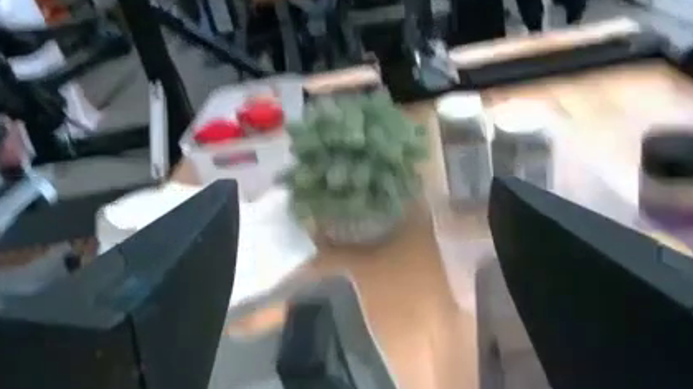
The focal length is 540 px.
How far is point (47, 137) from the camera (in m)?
0.906
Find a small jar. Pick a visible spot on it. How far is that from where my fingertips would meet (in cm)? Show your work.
Where the fingertips would meet: pixel (357, 208), depth ~ 10.9 cm
Small jar: pixel (677, 180), depth ~ 38.2 cm
Ahead = object depth - fingertip depth = 38.2 - 10.9 = 27.3 cm
Right of the fingertips ~ 25.6 cm
Down from the fingertips ~ 2.7 cm
Total distance = sqrt(ahead**2 + right**2 + down**2) = sqrt(27.3**2 + 25.6**2 + 2.7**2) = 37.5 cm
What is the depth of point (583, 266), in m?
0.074
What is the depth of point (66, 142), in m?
0.926
